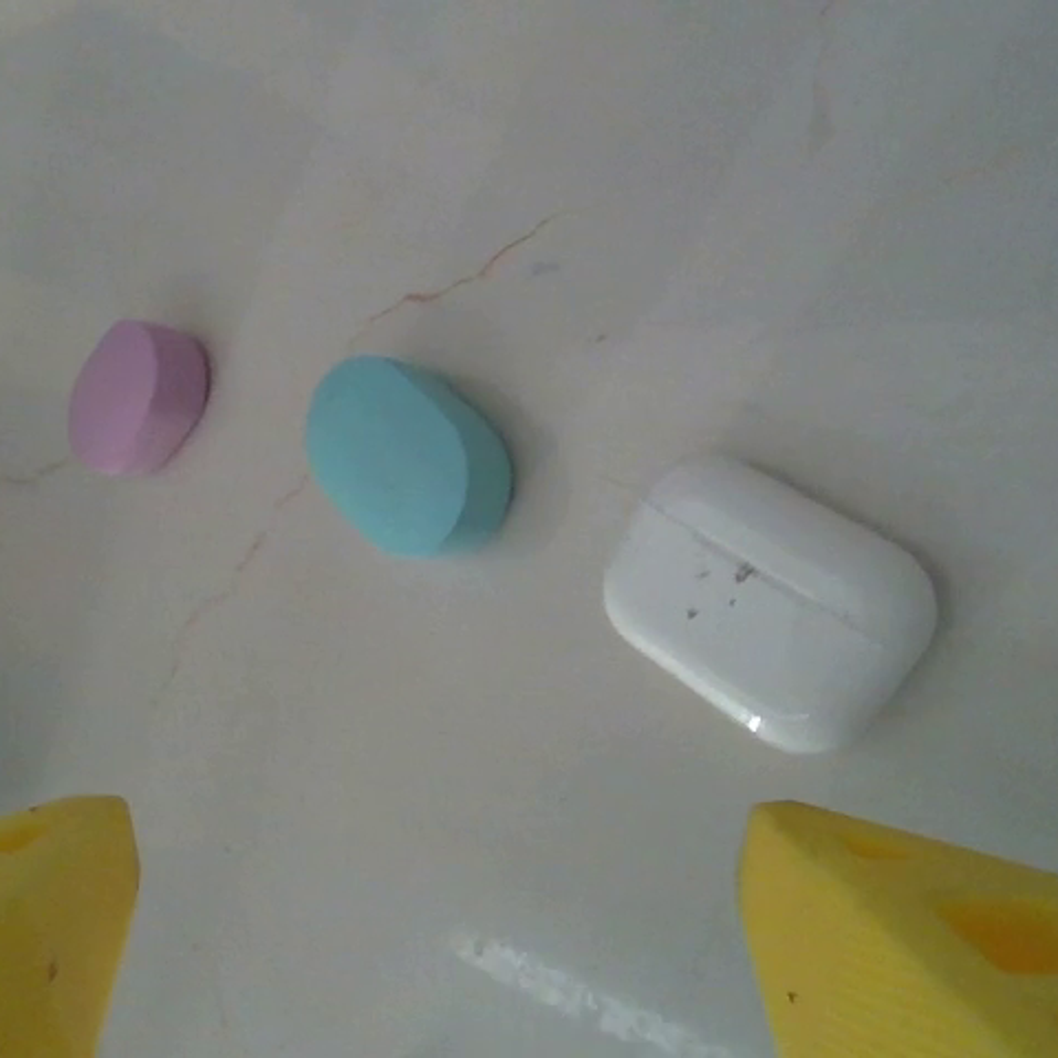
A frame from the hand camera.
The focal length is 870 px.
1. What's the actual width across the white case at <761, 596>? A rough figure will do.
It measures about 6cm.
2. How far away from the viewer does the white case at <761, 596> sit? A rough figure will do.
The white case at <761, 596> sits about 16cm away.
